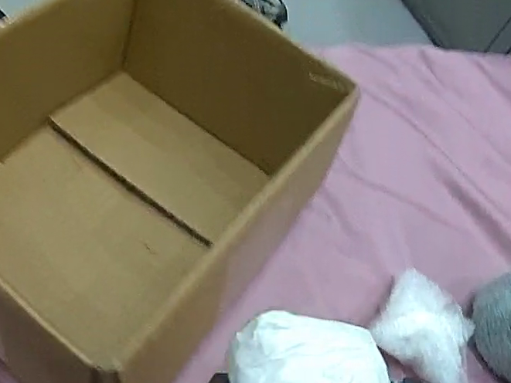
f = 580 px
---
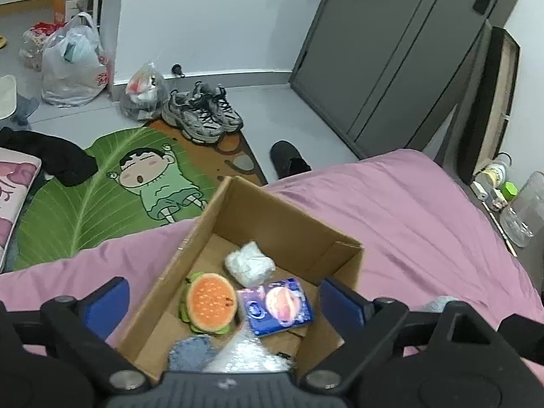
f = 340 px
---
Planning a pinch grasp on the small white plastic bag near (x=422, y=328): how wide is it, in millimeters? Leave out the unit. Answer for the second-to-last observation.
60

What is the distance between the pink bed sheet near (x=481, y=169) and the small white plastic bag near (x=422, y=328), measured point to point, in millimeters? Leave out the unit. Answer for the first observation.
188

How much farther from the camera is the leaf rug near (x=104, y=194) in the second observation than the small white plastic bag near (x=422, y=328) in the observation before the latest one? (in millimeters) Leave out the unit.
620

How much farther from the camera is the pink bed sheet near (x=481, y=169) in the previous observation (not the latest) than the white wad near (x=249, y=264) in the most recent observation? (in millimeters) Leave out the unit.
108

